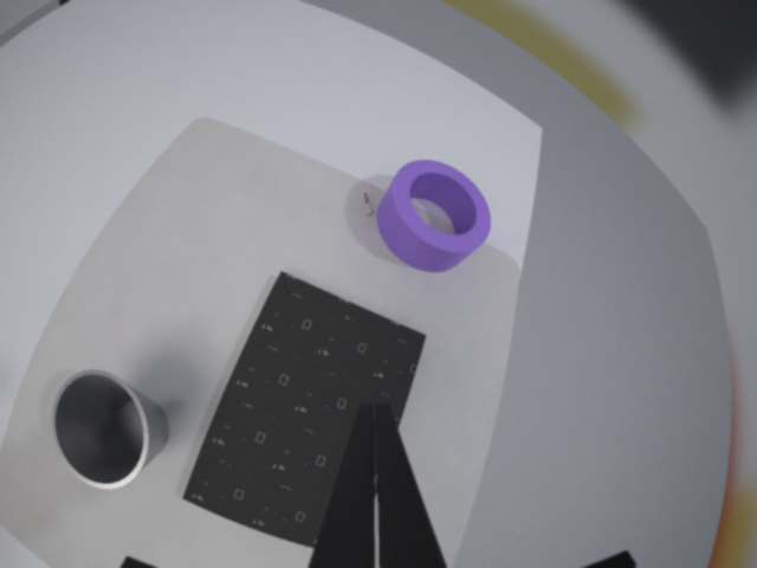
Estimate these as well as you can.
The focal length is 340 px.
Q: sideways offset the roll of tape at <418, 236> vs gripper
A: 40 mm right.
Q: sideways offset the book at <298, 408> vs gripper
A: 60 mm left.
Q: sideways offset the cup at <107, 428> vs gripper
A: 207 mm left.
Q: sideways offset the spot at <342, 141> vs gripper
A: 38 mm left.
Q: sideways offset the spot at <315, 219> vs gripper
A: 59 mm left.
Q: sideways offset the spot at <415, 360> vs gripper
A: 37 mm right.
